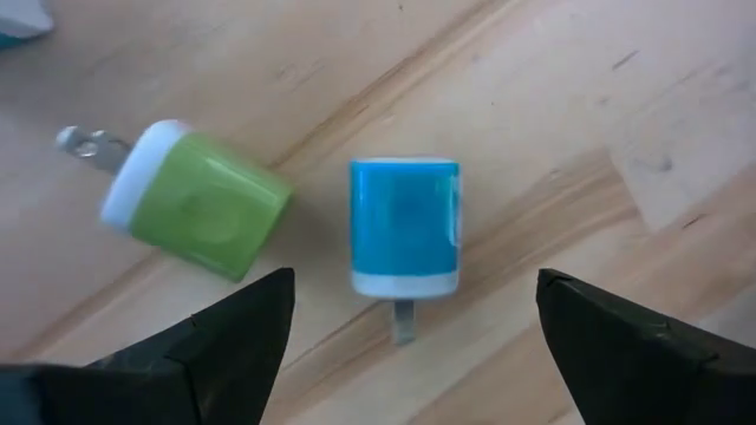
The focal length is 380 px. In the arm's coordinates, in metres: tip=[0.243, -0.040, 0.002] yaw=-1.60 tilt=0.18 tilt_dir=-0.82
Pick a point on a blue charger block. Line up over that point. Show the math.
Blue charger block: at (403, 227)
Spot straight below the gripper: (416, 283)
Offset right in the image ≈ -0.007 m
Offset up in the image ≈ 0.020 m
Image right, in the arm's axes = (cos(yaw), sin(yaw)) = (cos(-1.60), sin(-1.60)) = (-0.029, -1.000)
Image up, in the arm's axes = (-sin(yaw), cos(yaw)) = (1.000, -0.029)
Move = offset right * image right + offset up * image up = -0.007 * (-0.029, -1.000) + 0.020 * (1.000, -0.029) = (0.020, 0.006) m
New position = tip + move = (0.243, -0.040) + (0.020, 0.006) = (0.263, -0.034) m
Length of the move = sqrt(0.020^2 + 0.006^2) = 0.021 m
Already lined up (within 0.02 m)? 0.021 >= 0.02, so no
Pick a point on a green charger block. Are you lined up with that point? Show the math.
Green charger block: at (194, 200)
Spot straight below the gripper: (416, 283)
Offset right in the image ≈ -0.055 m
Offset up in the image ≈ 0.027 m
Image right, in the arm's axes = (cos(yaw), sin(yaw)) = (cos(-1.60), sin(-1.60)) = (-0.029, -1.000)
Image up, in the arm's axes = (-sin(yaw), cos(yaw)) = (1.000, -0.029)
Move = offset right * image right + offset up * image up = -0.055 * (-0.029, -1.000) + 0.027 * (1.000, -0.029) = (0.029, 0.054) m
New position = tip + move = (0.243, -0.040) + (0.029, 0.054) = (0.272, 0.014) m
Length of the move = sqrt(0.029^2 + 0.054^2) = 0.061 m
Lined up (within 0.02 m)? 0.061 >= 0.02, so no
